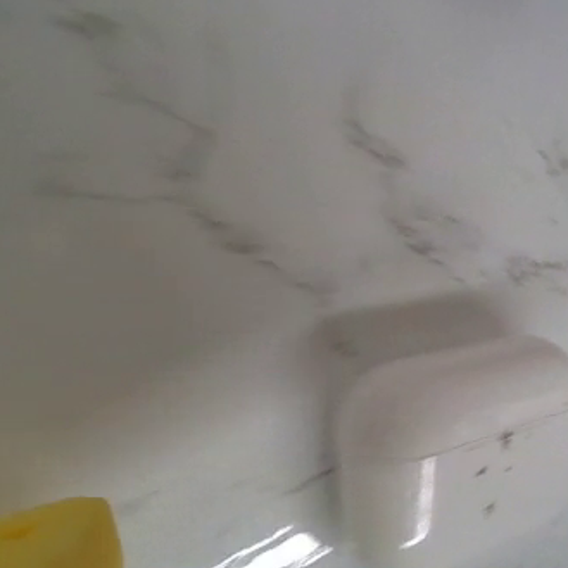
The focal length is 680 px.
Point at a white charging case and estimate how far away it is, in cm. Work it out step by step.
Position in the image: (460, 439)
Edge pixels: (441, 351), (483, 555)
Span in pixels = √((483 - 441)² + (555 - 351)²) = 208 px
Actual span ≈ 4.0 cm
Distance = focal length · actual span / span in pixels = 680 · 4.0 / 208 = 13.1 cm
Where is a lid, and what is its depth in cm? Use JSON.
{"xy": [416, 408], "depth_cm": 11.9}
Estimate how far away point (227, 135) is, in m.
0.11
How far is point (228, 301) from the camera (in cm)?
11.5
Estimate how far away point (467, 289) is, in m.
0.15
